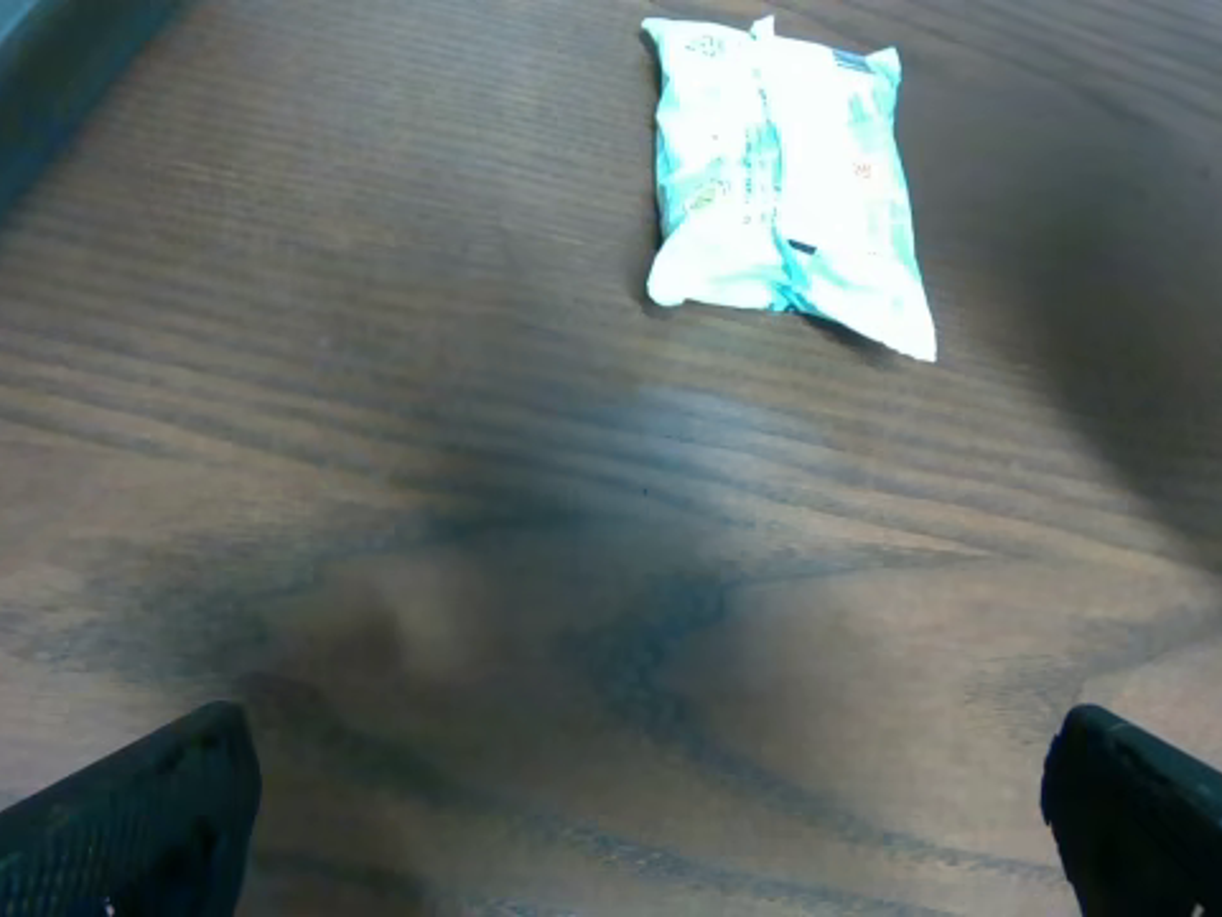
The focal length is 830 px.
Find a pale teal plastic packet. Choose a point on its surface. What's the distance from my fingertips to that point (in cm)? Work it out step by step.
Where the fingertips would meet: at (636, 752), depth ≈ 9.5 cm
Pale teal plastic packet: at (782, 194), depth ≈ 23.6 cm
Forward = object depth - fingertip depth = 23.6 - 9.5 = 14.1 cm
Right of the fingertips ≈ 4.0 cm
Down from the fingertips ≈ -10.9 cm
Total distance = √(forward² + right² + down²) = √(14.1² + 4.0² + (-10.9)²) = 18.3 cm
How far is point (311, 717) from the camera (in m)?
0.173
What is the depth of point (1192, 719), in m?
0.218
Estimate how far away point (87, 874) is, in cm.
7.0
